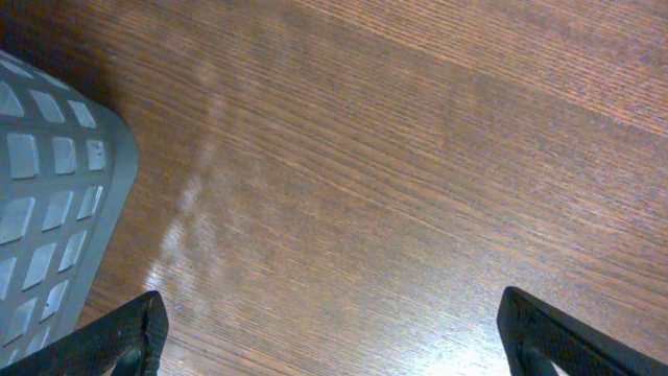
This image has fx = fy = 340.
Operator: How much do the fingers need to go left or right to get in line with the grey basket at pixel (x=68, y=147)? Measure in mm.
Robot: Close to 140 millimeters left.
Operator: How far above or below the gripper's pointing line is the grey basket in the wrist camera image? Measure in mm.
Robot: Looks like 14 millimeters up.
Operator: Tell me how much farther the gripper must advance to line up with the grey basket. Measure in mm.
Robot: Around 97 millimeters to go.
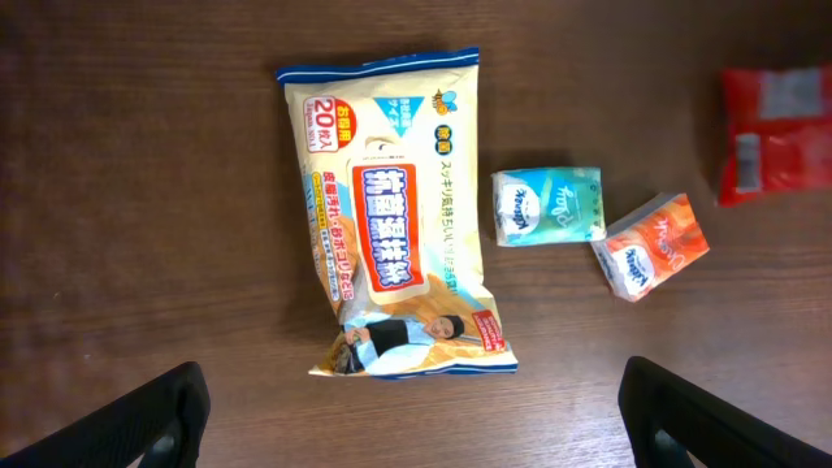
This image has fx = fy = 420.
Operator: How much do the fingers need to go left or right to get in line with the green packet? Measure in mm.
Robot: Close to 93 millimeters right.
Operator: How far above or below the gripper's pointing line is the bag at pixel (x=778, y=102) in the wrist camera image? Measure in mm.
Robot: Looks like 22 millimeters up.
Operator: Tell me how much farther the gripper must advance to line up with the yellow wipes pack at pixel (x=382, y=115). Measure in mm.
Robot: Around 211 millimeters to go.
